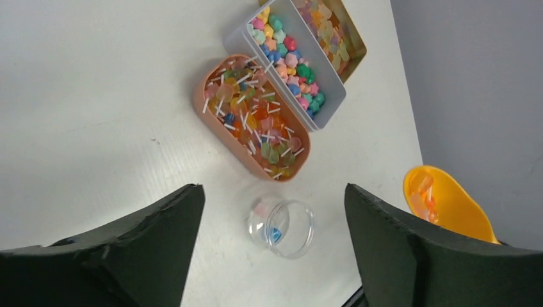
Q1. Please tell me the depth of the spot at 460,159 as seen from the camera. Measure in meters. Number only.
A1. 0.723

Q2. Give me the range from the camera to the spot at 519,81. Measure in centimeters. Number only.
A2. 57.8

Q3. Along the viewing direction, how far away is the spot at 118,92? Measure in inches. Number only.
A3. 12.6

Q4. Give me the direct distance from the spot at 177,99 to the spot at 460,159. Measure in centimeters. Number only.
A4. 71.7

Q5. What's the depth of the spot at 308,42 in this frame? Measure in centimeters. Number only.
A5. 43.1

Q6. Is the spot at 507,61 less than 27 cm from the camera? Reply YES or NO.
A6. NO

